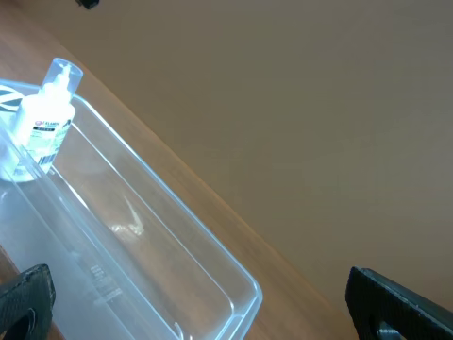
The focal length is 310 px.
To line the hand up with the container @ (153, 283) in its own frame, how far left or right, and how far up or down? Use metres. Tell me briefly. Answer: You'd move 0.064 metres left and 0.193 metres down.
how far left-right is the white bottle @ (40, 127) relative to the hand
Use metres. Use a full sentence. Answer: Compared with the fingertips, the white bottle @ (40, 127) sits off to the side by 0.171 metres left.
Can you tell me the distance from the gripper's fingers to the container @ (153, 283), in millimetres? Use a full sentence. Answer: The gap from the gripper tips to the container @ (153, 283) is around 279 millimetres.
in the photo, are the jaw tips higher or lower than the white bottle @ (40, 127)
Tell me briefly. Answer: The jaw tips are lower in the photo.
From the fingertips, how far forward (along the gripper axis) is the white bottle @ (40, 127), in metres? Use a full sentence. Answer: Counting only the direction the gripper points, the white bottle @ (40, 127) is ahead of the jaw tips by 0.224 metres.
